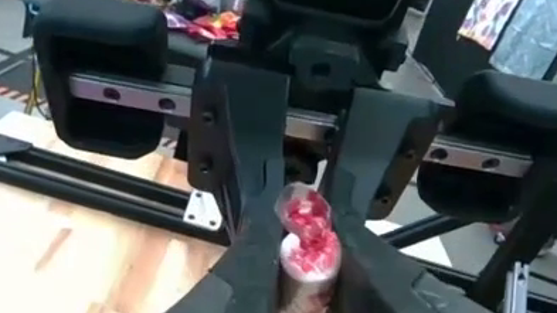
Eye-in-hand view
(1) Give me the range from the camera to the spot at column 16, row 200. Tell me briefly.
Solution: 22.3 in.
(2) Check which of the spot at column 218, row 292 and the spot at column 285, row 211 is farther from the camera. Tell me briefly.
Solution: the spot at column 285, row 211
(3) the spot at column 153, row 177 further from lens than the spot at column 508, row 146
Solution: yes
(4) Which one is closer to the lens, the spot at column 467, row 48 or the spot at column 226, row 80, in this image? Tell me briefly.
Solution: The spot at column 226, row 80 is closer to the camera.
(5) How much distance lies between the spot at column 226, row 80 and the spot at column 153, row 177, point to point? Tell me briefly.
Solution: They're about 22.5 in apart.
